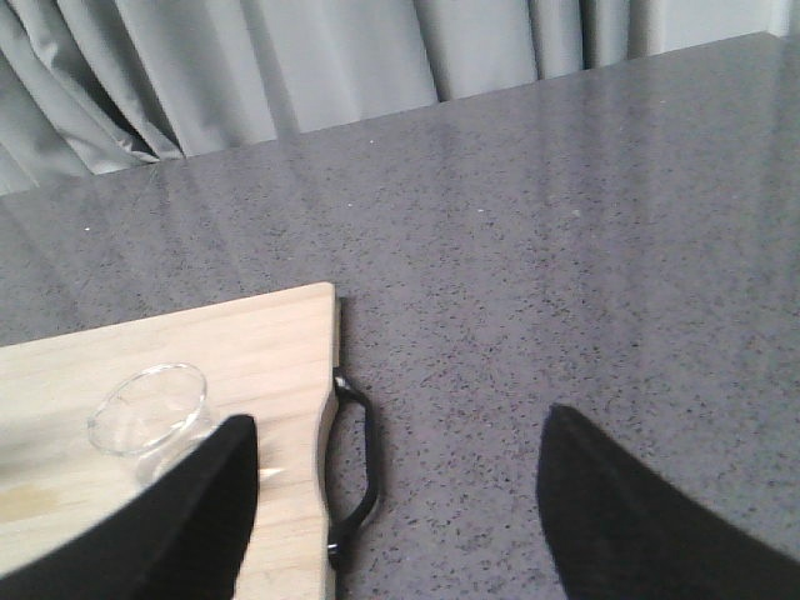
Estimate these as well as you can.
The axial distance from the jaws to the black handle is 11.0 centimetres.
The gripper is lined up with the black handle once it moves 2.5 centimetres left and 11.9 centimetres down.
